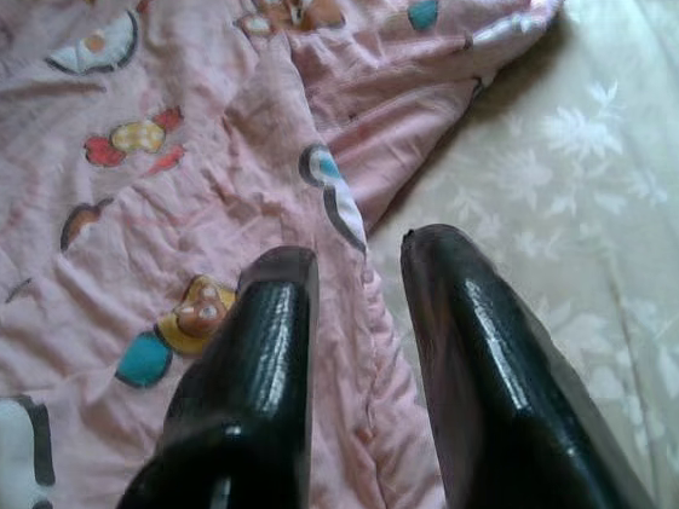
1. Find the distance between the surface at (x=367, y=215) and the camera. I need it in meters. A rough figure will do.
0.47 meters.
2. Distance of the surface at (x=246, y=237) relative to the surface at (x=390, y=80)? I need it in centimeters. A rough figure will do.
26 centimeters.
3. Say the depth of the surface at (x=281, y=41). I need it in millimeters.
548 millimeters.
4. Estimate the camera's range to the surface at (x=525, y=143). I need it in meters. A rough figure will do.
0.55 meters.
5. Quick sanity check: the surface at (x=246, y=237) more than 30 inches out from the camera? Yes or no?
No.
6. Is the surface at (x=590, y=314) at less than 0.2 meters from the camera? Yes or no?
No.
